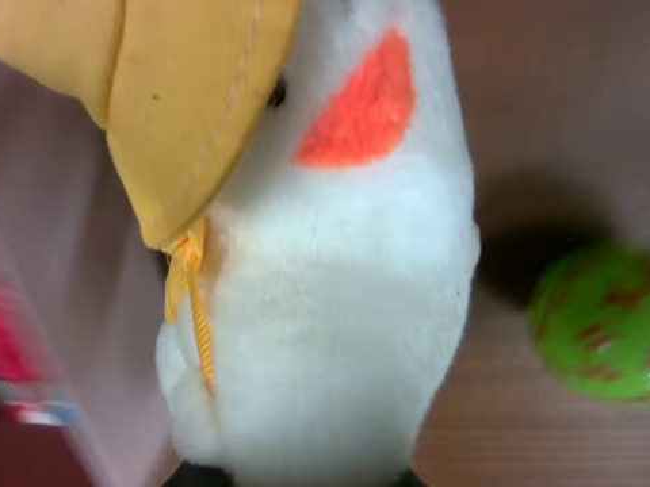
(1) Distance of the spot at pixel (649, 180) from the lens? In cm, please.
Solution: 20.2 cm
(2) At what distance from the camera does the spot at pixel (290, 459) appear? In cm, please.
Solution: 7.7 cm
(3) What's the depth to the spot at pixel (352, 57)? In cm, please.
Solution: 8.0 cm
(4) What's the depth of the spot at pixel (180, 83) in this frame? In cm, please.
Solution: 7.0 cm
(5) How far are the spot at pixel (408, 268) and the spot at pixel (280, 114) from each other? In cm, please.
Solution: 3.7 cm
